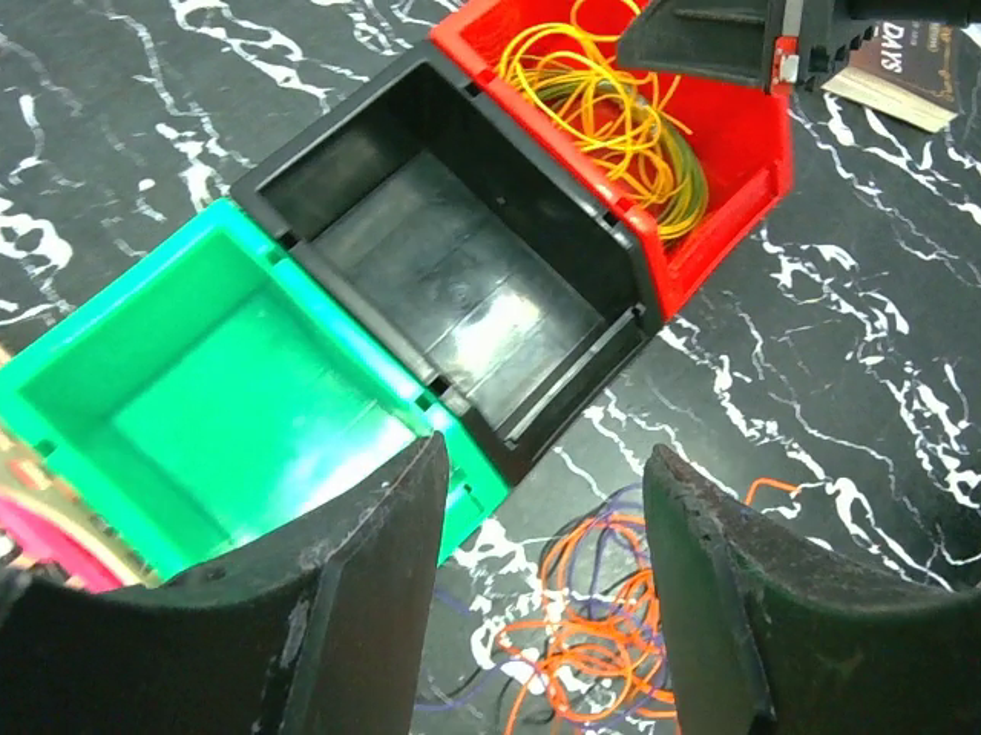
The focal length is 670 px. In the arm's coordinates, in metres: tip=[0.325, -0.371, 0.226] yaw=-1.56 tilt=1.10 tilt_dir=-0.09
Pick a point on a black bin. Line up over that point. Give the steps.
Black bin: at (425, 207)
Going straight down, the gripper lands at: (472, 485)
Error right in the picture: about -0.027 m
Error up in the picture: about 0.156 m
Picture right, in the arm's axes = (cos(yaw), sin(yaw)) = (cos(-1.56), sin(-1.56)) = (0.011, -1.000)
Picture up, in the arm's axes = (-sin(yaw), cos(yaw)) = (1.000, 0.011)
Move = error right * picture right + error up * picture up = -0.027 * (0.011, -1.000) + 0.156 * (1.000, 0.011) = (0.156, 0.029) m
Goal = tip + move = (0.325, -0.371) + (0.156, 0.029) = (0.481, -0.342) m
Distance to move = sqrt(0.156^2 + 0.029^2) = 0.159 m
Already lined up (within 0.02 m)? 0.159 >= 0.02, so no
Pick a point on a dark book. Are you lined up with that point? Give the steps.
Dark book: at (898, 75)
Going straight down, the gripper lands at: (472, 485)
Error right in the picture: about 0.274 m
Error up in the picture: about 0.271 m
Picture right, in the arm's axes = (cos(yaw), sin(yaw)) = (cos(-1.56), sin(-1.56)) = (0.011, -1.000)
Picture up, in the arm's axes = (-sin(yaw), cos(yaw)) = (1.000, 0.011)
Move = error right * picture right + error up * picture up = 0.274 * (0.011, -1.000) + 0.271 * (1.000, 0.011) = (0.274, -0.271) m
Goal = tip + move = (0.325, -0.371) + (0.274, -0.271) = (0.599, -0.642) m
Distance to move = sqrt(0.274^2 + (-0.271)^2) = 0.385 m
Lined up (within 0.02 m)? 0.385 >= 0.02, so no
